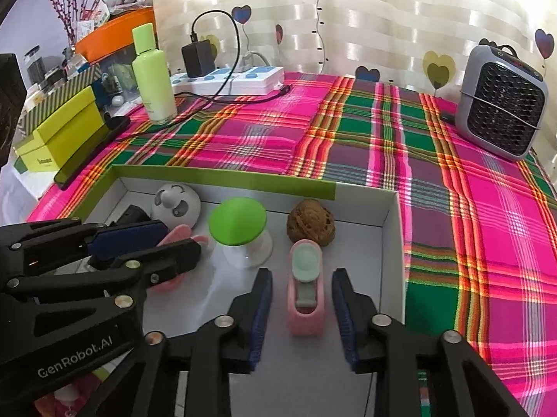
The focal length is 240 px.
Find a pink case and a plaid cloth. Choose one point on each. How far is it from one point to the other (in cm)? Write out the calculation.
Pink case: at (302, 324), depth ≈ 10.4 cm
Plaid cloth: at (494, 266), depth ≈ 13.1 cm
Gap across the image ≈ 14.5 cm
Depth gap = 13.1 - 10.4 = 2.7 cm
Distance = √(gap across the image² + depth gap²) = √(14.5² + 2.7²) = 14.7 cm
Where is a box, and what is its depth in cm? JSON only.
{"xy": [302, 404], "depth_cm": 9.1}
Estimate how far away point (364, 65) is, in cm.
35.1
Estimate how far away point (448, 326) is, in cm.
11.1
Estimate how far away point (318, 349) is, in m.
0.11
